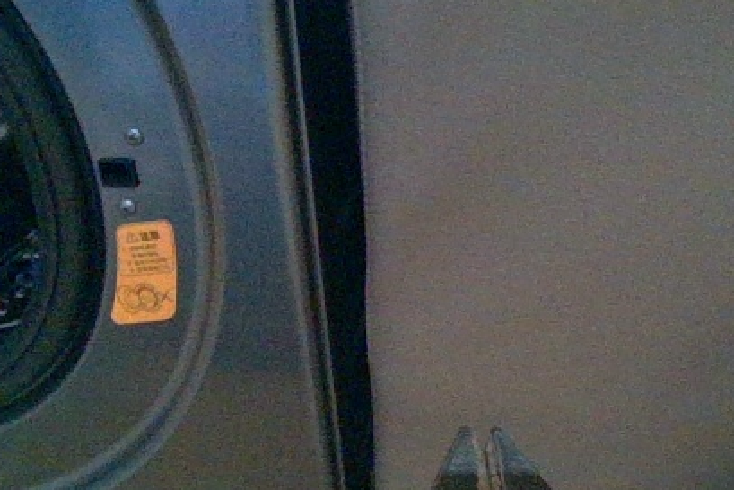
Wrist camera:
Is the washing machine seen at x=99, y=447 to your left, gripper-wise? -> yep
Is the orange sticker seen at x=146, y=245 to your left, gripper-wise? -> yep
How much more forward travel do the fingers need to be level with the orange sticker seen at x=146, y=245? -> Something like 23.0 cm.
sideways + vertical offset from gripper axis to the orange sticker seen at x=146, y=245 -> Move the gripper 13.3 cm to the left and 8.5 cm down.
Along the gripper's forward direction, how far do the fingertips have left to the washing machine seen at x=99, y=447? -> I'd say 23.7 cm.
